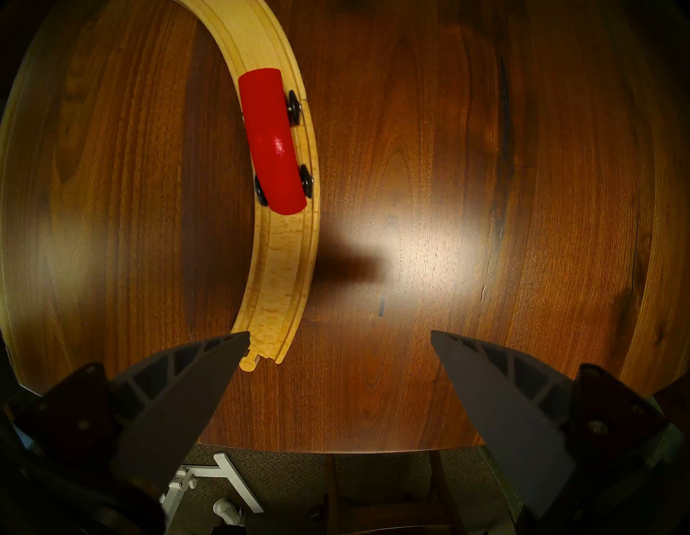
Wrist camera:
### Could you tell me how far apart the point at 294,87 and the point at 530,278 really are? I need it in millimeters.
About 212 mm.

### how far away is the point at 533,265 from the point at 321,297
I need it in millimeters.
About 161 mm.

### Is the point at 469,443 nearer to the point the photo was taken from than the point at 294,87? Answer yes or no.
No.

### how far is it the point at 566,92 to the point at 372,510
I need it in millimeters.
About 1140 mm.

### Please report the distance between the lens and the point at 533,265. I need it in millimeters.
About 184 mm.

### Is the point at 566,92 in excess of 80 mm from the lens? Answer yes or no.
Yes.

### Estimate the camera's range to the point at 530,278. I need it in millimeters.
About 185 mm.

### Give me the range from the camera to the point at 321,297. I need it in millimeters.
About 182 mm.

